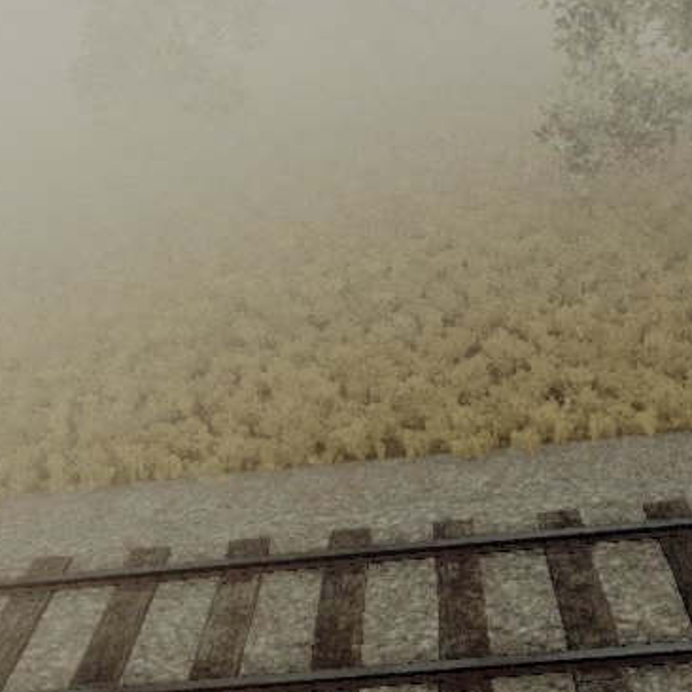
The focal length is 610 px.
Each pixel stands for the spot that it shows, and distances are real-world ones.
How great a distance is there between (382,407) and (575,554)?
14.9 feet

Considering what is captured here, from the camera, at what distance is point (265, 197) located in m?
21.4

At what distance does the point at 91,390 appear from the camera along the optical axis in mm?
13618

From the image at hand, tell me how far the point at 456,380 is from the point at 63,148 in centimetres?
3039

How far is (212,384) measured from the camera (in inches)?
498

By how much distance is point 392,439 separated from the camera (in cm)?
1066

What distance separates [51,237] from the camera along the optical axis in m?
22.0

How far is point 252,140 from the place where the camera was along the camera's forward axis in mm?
28334

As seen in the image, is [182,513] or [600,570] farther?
[182,513]

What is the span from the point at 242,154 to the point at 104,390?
17.1 meters

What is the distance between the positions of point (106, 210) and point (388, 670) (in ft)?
69.5

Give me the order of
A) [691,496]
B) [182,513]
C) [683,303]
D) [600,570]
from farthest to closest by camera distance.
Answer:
[683,303]
[182,513]
[691,496]
[600,570]

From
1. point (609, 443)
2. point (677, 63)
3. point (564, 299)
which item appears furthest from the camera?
point (677, 63)

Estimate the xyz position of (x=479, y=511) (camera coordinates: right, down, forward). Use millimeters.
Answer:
(1847, 2253, 8081)

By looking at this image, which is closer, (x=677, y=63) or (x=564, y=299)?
(x=564, y=299)

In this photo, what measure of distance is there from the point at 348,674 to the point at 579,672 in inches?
94.7

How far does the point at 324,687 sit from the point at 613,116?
15.3 m

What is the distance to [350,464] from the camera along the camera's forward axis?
9717 mm

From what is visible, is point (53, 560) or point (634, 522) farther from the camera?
point (53, 560)

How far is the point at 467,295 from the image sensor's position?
13.8 metres

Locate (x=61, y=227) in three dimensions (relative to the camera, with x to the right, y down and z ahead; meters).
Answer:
(-9.63, -4.09, 22.41)
